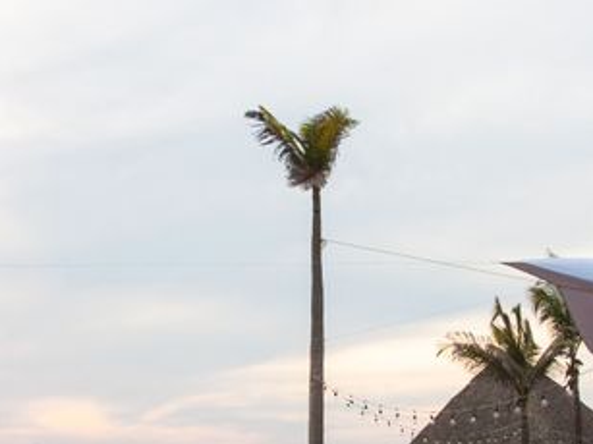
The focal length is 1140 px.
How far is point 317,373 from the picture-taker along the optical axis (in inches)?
595

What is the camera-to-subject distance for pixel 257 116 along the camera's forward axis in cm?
1559

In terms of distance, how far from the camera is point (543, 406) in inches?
1118

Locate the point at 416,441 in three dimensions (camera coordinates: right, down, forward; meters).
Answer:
(3.10, 5.67, 29.09)

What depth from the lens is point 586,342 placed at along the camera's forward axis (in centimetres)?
1385

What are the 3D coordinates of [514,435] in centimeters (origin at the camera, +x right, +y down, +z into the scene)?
(520, 508, 2675)

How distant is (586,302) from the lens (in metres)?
13.0

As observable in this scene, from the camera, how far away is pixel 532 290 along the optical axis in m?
23.2

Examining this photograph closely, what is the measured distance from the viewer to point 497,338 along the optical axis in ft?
65.4

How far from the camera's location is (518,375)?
19.8 metres

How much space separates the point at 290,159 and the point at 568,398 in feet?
56.3

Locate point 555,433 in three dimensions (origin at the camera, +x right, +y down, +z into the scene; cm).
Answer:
(644, 526, 2792)

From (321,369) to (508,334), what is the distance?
5841mm

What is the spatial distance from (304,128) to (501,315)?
21.7 feet

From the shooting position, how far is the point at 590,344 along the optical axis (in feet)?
45.5
